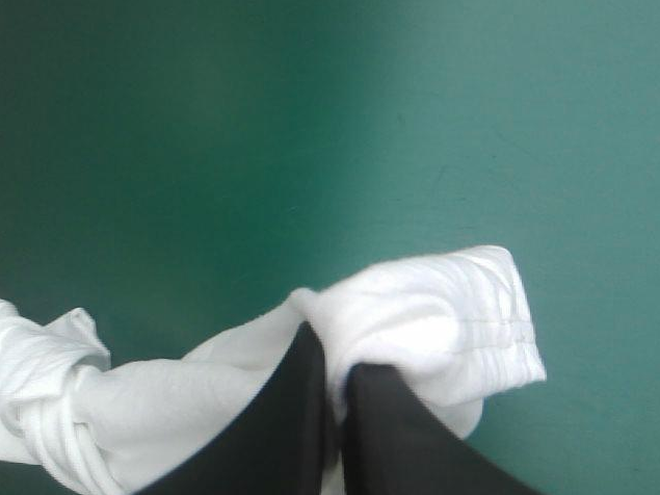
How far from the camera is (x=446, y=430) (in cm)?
7.9

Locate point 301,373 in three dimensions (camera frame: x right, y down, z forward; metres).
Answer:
(-0.005, 0.023, 0.094)

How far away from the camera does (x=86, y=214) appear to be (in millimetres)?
425

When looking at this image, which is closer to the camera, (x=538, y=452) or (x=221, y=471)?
(x=221, y=471)

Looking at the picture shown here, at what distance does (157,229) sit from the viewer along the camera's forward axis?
409 mm

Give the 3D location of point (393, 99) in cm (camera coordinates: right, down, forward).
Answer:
(4.9, -11.4, 39.2)

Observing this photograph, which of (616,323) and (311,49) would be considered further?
(311,49)

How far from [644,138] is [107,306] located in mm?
405

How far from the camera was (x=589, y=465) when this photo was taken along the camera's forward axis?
0.311m

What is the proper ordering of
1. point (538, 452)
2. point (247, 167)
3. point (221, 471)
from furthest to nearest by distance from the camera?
point (247, 167) > point (538, 452) > point (221, 471)

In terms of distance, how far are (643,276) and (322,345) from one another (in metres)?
0.297

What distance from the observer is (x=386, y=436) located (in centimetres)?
7.6

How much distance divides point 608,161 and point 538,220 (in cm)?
6.1

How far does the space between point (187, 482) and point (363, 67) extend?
38.5 cm

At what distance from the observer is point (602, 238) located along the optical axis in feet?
1.106

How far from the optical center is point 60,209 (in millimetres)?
431

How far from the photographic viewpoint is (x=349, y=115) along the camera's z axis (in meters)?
0.396

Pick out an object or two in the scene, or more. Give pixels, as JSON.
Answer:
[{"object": "T-shirt", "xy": [434, 311]}]
